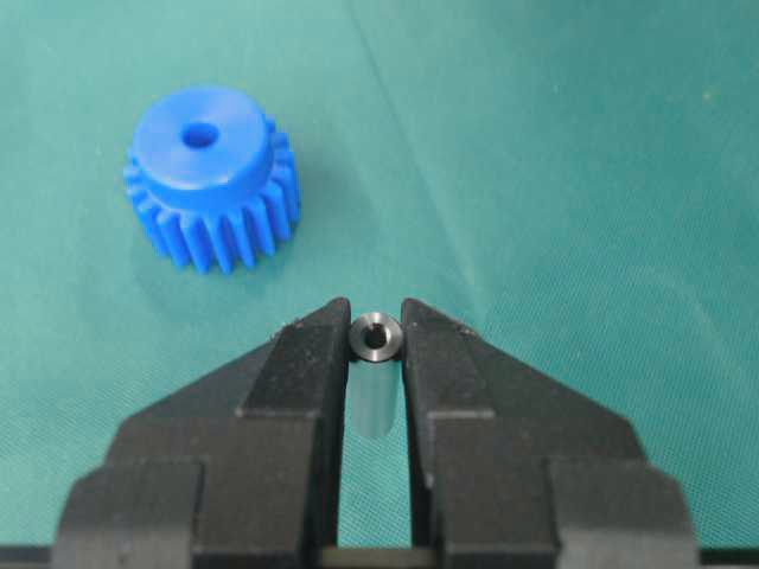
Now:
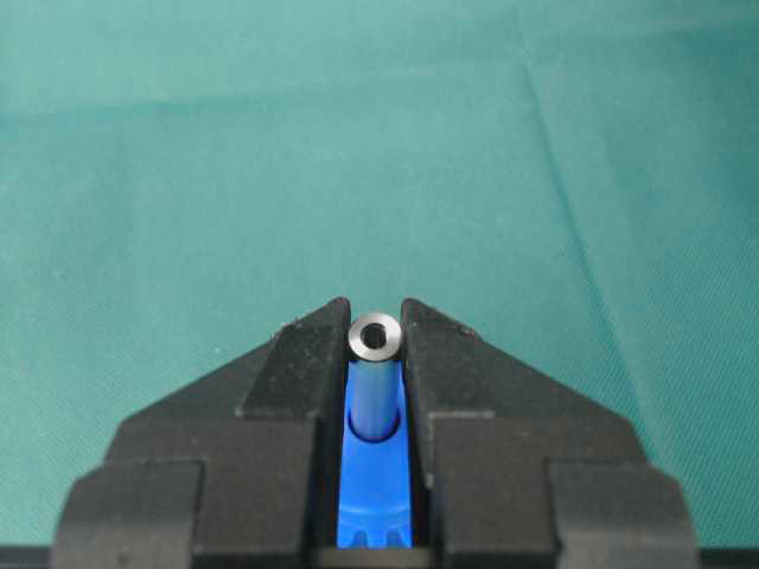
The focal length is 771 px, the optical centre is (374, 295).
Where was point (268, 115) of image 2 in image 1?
out of view
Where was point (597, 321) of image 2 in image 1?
[385, 105]
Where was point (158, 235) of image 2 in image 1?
[47, 84]
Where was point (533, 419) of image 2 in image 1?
on the gripper
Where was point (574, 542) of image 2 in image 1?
on the gripper
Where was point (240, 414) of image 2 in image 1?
on the gripper
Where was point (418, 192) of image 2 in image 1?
[249, 37]
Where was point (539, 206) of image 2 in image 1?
[342, 38]
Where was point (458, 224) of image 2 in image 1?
[281, 55]
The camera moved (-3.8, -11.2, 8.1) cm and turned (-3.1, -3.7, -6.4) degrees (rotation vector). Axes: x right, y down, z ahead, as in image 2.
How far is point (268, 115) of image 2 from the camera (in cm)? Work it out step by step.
Match in image 1: out of view, so can't triangulate
Depth by eye ≈ 30.9 cm
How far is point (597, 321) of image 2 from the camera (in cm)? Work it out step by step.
Match in image 1: (385, 105)
Lens distortion: small
With the camera's turn undone = (385, 105) rotated by (3.1, 3.7, 6.4) degrees = (459, 65)
Disparity in y = 65 − 321 = -256 px
Pixels from centre = 65 − 295 = -230 px
Depth = (focal length × move down − pixels from centre × move ahead) ÷ disparity = (771 × (-11.2) − (-230) × 8.1) ÷ (-256) = (-8635.2 − (-1863)) ÷ (-256) = -6772.2 ÷ (-256) = 26.5 cm
